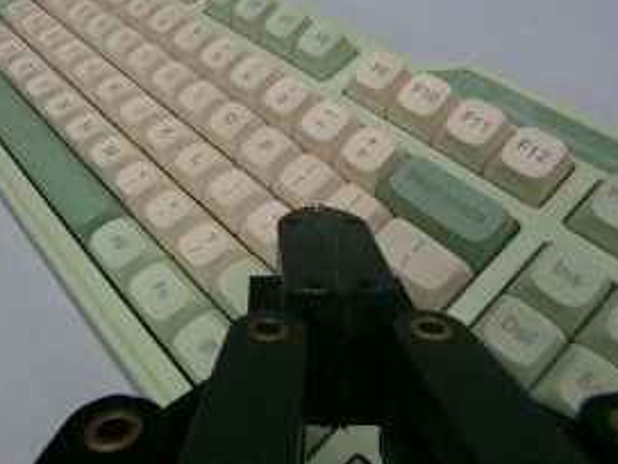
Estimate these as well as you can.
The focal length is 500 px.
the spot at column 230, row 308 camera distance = 0.14m
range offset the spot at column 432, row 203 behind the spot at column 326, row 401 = 0.06m
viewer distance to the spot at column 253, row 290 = 0.09m
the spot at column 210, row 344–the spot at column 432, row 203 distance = 0.07m
